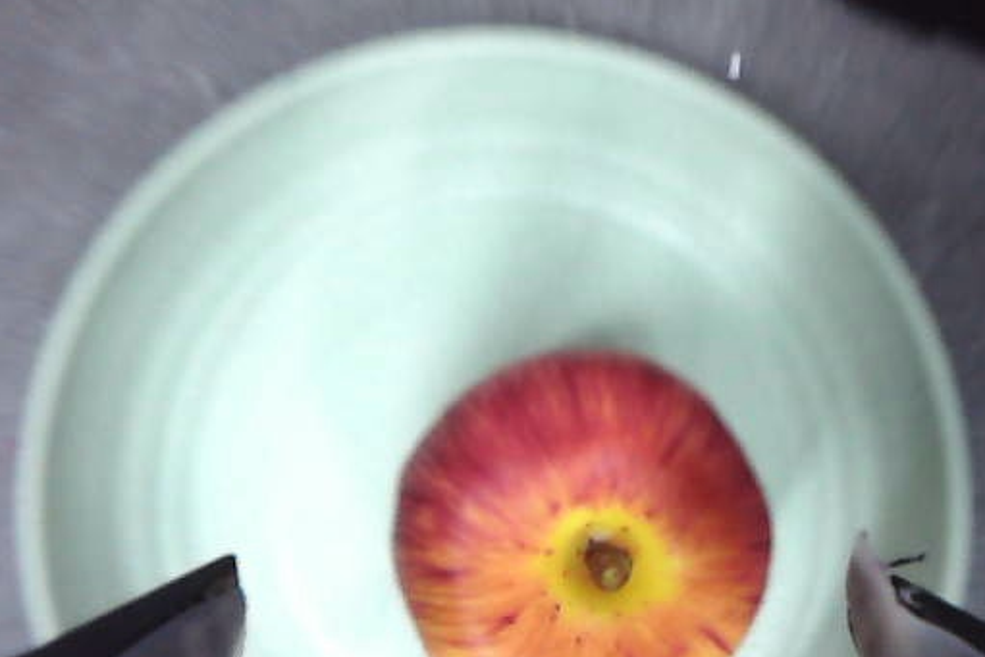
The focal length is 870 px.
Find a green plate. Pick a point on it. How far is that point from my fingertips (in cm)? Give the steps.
Where the fingertips would meet: at (554, 581), depth ≈ 13.4 cm
Green plate: at (309, 301), depth ≈ 20.9 cm
Forward = object depth − fingertip depth = 20.9 − 13.4 = 7.5 cm
Right of the fingertips ≈ -5.9 cm
Down from the fingertips ≈ -5.3 cm
Distance = √(forward² + right² + down²) = √(7.5² + (-5.9)² + (-5.3)²) = 10.9 cm
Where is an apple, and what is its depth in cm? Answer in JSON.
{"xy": [586, 542], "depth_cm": 14.5}
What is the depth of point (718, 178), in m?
0.20
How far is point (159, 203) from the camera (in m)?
0.19
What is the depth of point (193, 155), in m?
0.19
